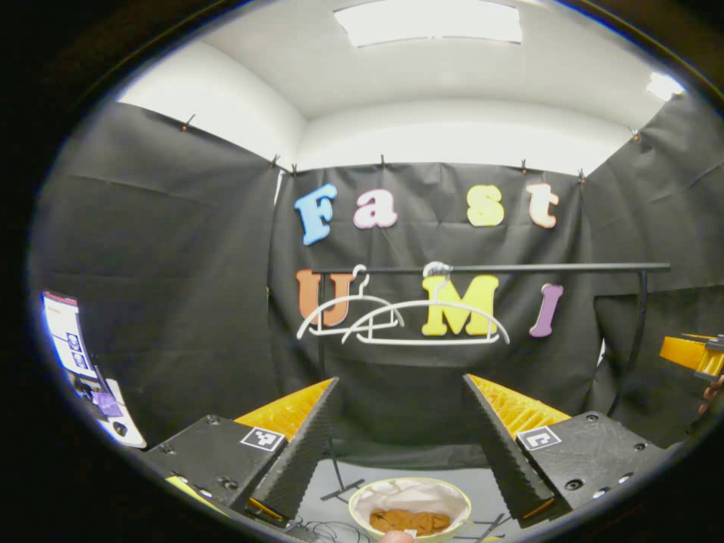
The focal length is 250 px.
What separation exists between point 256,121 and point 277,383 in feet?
7.51

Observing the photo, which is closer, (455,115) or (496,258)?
(496,258)

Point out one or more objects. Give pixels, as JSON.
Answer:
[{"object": "lit screen", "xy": [66, 335]}, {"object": "brown garment", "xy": [409, 520]}, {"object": "black rail", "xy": [496, 267]}, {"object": "grey floor", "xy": [485, 490]}, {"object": "round laundry hamper", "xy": [354, 507]}]

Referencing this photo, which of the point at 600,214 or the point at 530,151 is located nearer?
the point at 600,214

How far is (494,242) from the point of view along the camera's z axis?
0.88 meters

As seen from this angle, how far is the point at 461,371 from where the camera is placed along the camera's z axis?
2.678 feet

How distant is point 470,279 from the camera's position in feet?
2.90

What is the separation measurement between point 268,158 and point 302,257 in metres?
0.85

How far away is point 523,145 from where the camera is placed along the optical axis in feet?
3.61

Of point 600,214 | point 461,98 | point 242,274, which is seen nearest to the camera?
point 600,214

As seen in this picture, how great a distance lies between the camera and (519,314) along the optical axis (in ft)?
2.59

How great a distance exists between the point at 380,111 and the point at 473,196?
58.98 inches

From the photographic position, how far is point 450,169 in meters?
0.98

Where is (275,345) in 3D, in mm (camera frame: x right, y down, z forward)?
(-449, 410, 1117)

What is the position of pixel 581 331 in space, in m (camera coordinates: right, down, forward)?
(0.883, 0.284, 0.651)

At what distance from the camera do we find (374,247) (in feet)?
3.40

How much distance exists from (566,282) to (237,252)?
1462 millimetres

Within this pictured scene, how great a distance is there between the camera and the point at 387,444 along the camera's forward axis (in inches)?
35.30
